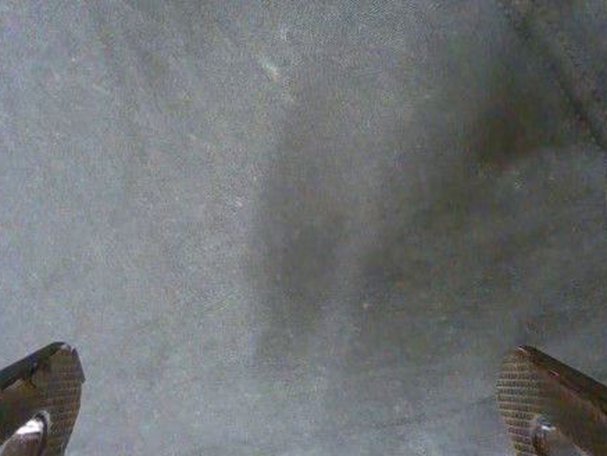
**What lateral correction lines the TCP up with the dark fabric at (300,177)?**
Just about 0.4 cm right.

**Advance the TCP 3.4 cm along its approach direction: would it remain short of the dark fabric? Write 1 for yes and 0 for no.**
1

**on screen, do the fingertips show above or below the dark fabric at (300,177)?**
In the photo, the fingertips are below the dark fabric at (300,177).

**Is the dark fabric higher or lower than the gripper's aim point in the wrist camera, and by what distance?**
1.3 cm up in the tool frame.

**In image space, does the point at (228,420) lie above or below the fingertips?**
In the photo, the point at (228,420) is below the fingertips.

